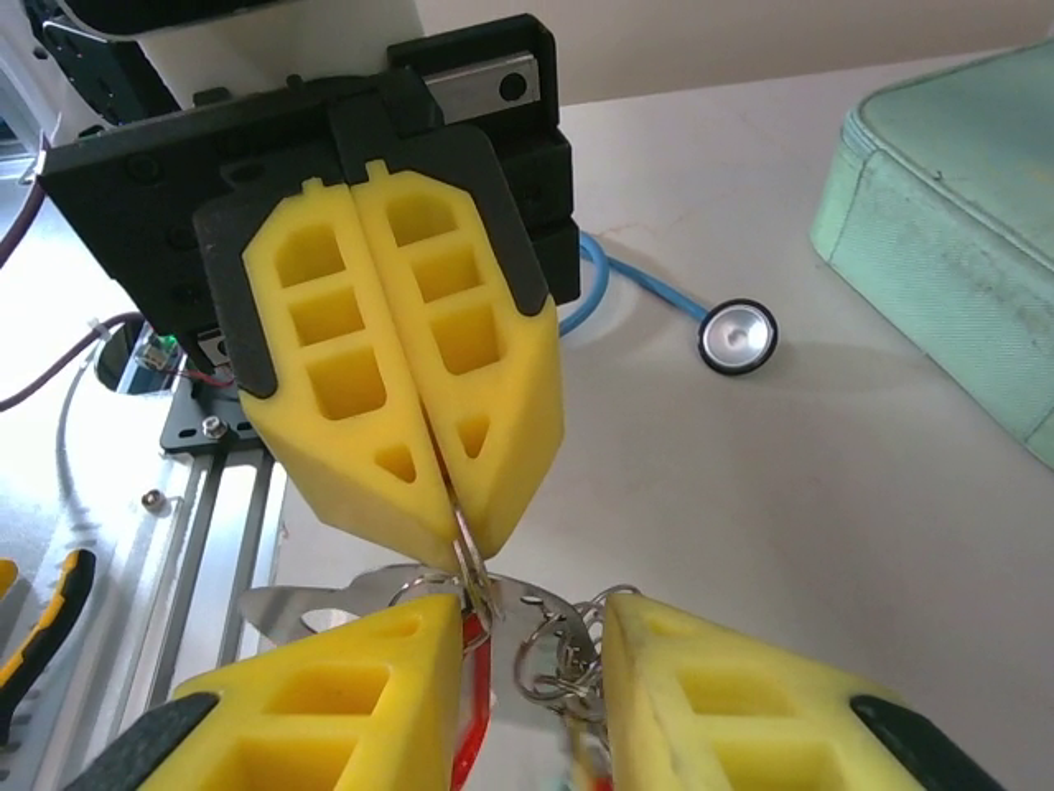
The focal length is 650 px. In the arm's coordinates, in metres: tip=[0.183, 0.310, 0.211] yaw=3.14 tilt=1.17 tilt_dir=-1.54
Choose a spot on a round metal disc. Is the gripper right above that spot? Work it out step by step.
Round metal disc: pixel (736, 330)
Going straight down, the gripper lands: below the picture
Gap right in the picture ≈ 0.108 m
Gap up in the picture ≈ 0.238 m
Picture right, in the arm's axes = (cos(yaw), sin(yaw)) = (cos(3.14), sin(3.14)) = (-1.000, 0.002)
Picture up, in the arm's axes = (-sin(yaw), cos(yaw)) = (-0.002, -1.000)
Move = gap right × picture right + gap up × picture up = 0.108 × (-1.000, 0.002) + 0.238 × (-0.002, -1.000) = (-0.108, -0.238) m
Goal = tip + move = (0.183, 0.310) + (-0.108, -0.238) = (0.075, 0.072) m
Length of the move = √((-0.108)² + (-0.238)²) = 0.261 m
Lined up (within 0.02 m)? 0.261 ≥ 0.02, so no
